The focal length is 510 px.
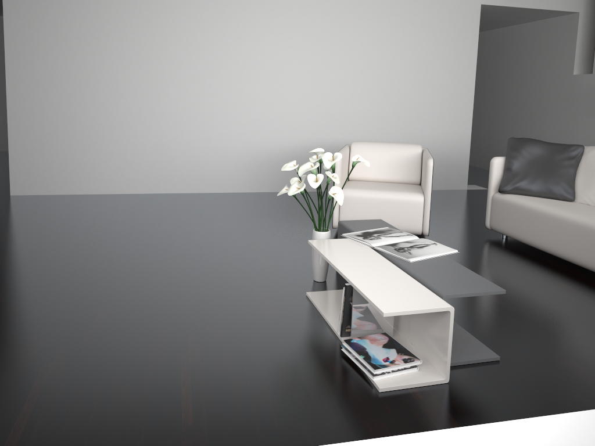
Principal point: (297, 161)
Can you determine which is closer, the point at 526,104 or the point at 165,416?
the point at 165,416

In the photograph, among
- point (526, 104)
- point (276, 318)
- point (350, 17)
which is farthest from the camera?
point (526, 104)

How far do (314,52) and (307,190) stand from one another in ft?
5.16

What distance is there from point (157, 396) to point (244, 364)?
38 cm

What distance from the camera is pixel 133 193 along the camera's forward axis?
5505mm

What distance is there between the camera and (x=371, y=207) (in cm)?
400

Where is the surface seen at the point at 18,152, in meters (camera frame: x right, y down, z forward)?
(-2.83, -0.09, 5.19)

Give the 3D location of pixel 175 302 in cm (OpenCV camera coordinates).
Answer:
(-65, 74, 270)

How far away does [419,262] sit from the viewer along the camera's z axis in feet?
8.18

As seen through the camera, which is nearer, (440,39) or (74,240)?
(74,240)

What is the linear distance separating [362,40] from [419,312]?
4.41m

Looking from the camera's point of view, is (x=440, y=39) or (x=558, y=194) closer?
(x=558, y=194)

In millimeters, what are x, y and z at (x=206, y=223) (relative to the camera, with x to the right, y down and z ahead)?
(-775, 525, 4358)

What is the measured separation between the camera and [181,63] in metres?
5.44

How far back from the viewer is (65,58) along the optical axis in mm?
5177

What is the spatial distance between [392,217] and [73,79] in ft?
11.5

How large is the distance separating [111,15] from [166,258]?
2.99 meters

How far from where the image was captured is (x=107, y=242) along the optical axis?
12.2ft

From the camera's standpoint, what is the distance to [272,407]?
5.96 feet

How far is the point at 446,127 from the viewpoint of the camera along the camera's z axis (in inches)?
246

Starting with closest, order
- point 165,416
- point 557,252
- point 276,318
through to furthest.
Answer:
point 165,416 < point 276,318 < point 557,252

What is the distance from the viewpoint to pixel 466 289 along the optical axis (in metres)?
2.15

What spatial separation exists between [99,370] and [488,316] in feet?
6.16
